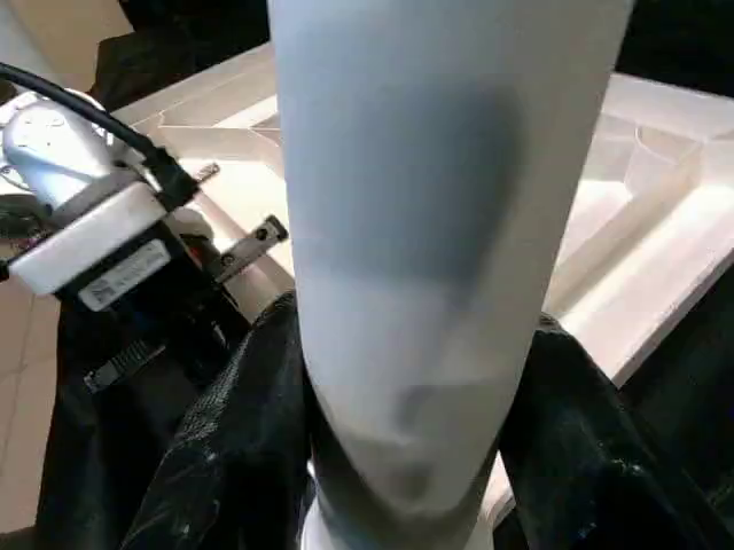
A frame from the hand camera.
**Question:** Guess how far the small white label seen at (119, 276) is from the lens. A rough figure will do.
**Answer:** Approximately 169 millimetres

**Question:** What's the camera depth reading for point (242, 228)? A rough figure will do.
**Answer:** Approximately 376 millimetres

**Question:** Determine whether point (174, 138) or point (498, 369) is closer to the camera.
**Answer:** Point (498, 369)

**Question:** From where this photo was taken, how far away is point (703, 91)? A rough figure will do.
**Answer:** Approximately 437 millimetres

